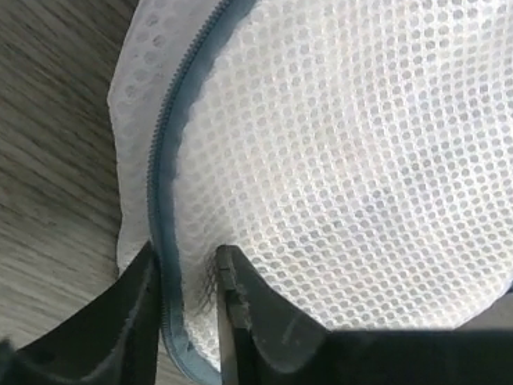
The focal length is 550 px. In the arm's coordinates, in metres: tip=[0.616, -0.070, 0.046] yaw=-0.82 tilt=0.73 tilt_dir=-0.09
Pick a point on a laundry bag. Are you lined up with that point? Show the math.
Laundry bag: at (380, 83)
Going straight down, the gripper lands at: (192, 253)
Offset right in the picture: about 0.051 m
Offset up in the picture: about 0.044 m
Picture right, in the arm's axes = (cos(yaw), sin(yaw)) = (cos(-0.82), sin(-0.82)) = (0.682, -0.731)
Picture up, in the arm's axes = (-sin(yaw), cos(yaw)) = (0.731, 0.682)
Move = offset right * picture right + offset up * picture up = 0.051 * (0.682, -0.731) + 0.044 * (0.731, 0.682) = (0.067, -0.007) m
New position = tip + move = (0.616, -0.070) + (0.067, -0.007) = (0.683, -0.077) m
Length of the move = sqrt(0.067^2 + (-0.007)^2) = 0.067 m
Lined up (within 0.02 m)? 0.067 >= 0.02, so no
